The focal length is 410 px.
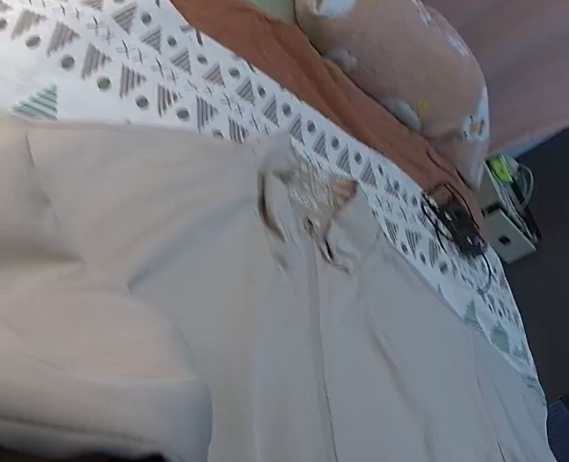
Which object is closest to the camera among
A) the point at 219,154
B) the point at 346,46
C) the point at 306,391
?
the point at 306,391

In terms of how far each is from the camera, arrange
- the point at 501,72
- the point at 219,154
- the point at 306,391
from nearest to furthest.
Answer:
1. the point at 306,391
2. the point at 219,154
3. the point at 501,72

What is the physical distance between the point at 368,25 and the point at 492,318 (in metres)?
0.595

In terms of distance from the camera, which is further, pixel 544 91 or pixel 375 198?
pixel 544 91

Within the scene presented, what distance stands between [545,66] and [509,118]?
0.885 feet

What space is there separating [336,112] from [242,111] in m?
0.217

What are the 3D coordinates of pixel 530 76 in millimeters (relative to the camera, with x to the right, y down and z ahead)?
(888, -620, 1273)

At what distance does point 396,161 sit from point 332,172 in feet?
0.682

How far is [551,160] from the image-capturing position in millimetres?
1606

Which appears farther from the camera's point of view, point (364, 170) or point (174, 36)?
point (364, 170)

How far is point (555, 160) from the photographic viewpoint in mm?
1593

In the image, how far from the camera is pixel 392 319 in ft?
1.459

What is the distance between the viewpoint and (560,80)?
4.134 ft

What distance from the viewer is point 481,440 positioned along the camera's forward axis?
1.409ft

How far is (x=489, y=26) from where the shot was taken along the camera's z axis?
1.162m

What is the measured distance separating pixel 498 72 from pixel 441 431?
4.432 feet

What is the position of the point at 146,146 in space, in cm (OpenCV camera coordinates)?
(-11.9, -7.2, 33.1)

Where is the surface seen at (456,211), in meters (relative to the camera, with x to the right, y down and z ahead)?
(0.338, -0.044, 0.766)

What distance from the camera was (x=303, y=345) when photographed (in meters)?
0.334

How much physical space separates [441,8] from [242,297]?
1258 mm

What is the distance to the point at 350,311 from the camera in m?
0.403

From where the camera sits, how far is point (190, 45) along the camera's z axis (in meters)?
0.454

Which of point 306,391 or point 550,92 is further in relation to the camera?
point 550,92
